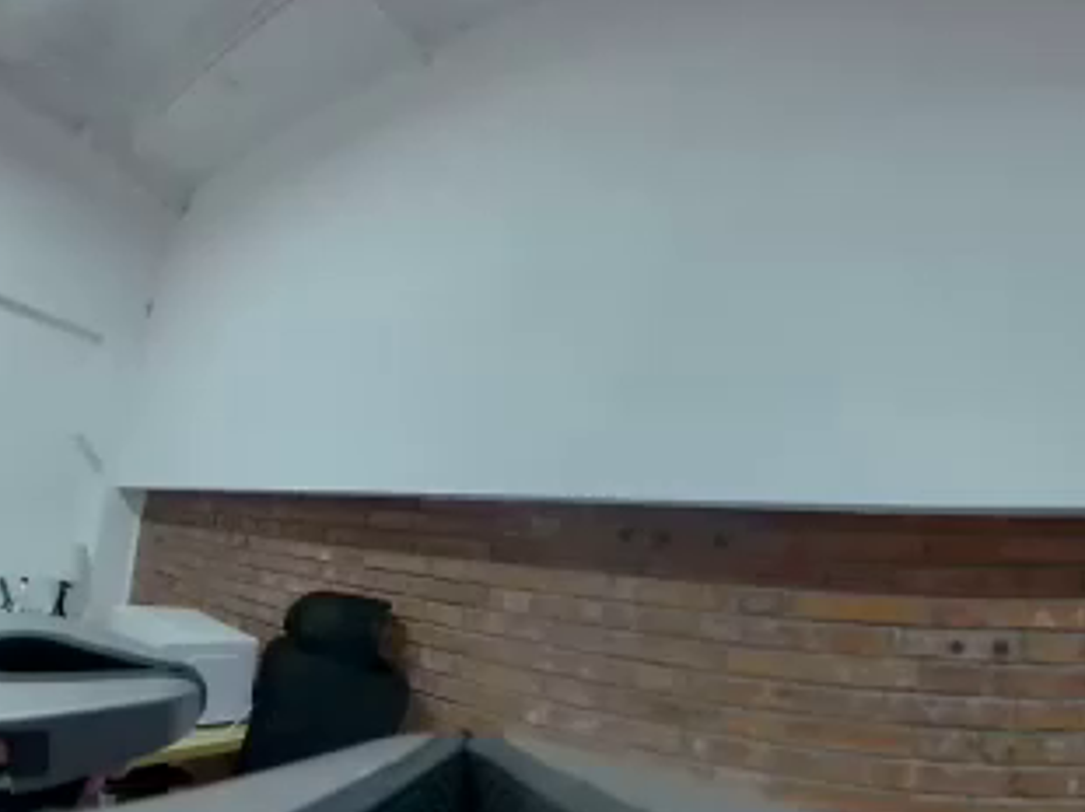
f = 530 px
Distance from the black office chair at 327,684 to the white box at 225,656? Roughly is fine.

307mm

